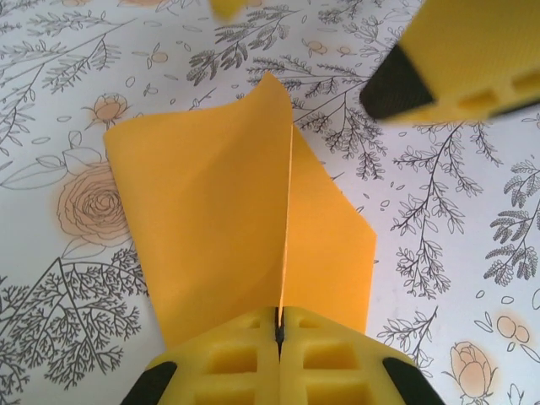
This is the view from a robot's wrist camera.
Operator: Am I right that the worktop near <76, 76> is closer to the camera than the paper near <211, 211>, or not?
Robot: no
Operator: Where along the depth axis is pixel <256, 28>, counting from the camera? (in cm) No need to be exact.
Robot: approximately 22 cm
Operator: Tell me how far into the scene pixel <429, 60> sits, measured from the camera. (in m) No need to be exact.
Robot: approximately 0.09 m
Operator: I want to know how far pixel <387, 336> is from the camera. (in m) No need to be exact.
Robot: approximately 0.13 m
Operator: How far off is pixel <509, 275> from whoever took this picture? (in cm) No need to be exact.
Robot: approximately 15 cm
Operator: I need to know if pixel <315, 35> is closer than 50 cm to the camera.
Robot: yes
